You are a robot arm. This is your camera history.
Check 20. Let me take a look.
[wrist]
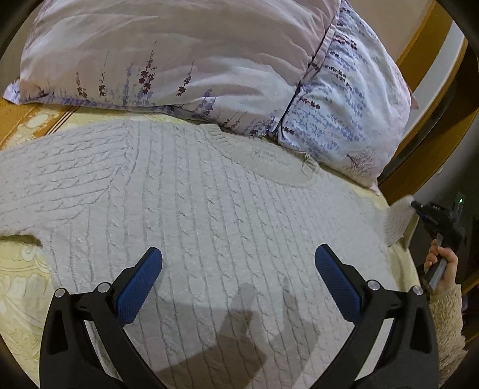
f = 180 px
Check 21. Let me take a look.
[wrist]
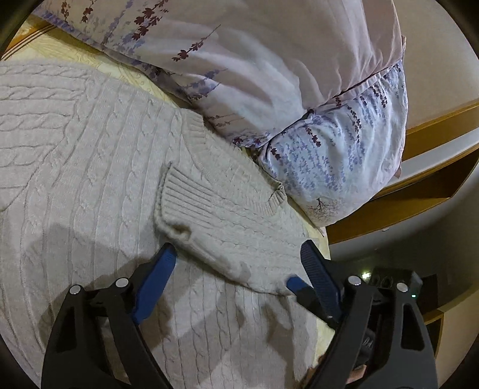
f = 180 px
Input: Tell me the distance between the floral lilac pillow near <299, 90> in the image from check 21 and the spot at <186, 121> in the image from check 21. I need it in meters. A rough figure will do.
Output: 0.14 m.
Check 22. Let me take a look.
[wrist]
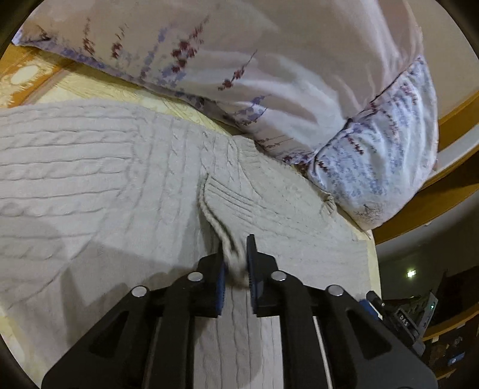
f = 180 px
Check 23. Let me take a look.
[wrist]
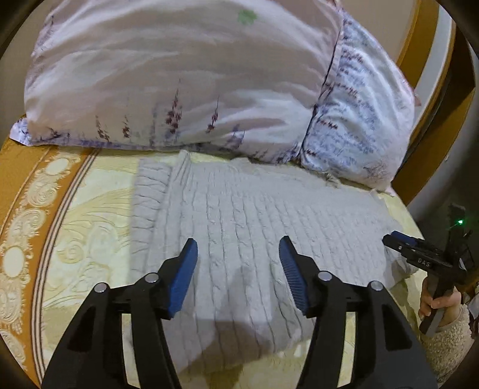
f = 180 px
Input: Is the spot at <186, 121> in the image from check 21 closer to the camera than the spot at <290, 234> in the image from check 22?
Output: Yes.
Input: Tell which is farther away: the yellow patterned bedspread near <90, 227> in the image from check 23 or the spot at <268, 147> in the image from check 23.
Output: The spot at <268, 147> in the image from check 23.
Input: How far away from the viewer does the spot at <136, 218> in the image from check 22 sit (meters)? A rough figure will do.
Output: 0.10 m.
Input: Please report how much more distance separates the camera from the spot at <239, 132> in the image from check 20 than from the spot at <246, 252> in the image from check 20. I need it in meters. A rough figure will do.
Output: 0.13 m.
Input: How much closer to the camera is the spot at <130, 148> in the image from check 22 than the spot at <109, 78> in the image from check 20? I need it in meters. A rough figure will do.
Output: 0.04 m.
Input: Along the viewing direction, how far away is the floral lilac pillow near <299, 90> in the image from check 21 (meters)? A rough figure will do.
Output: 0.20 m.
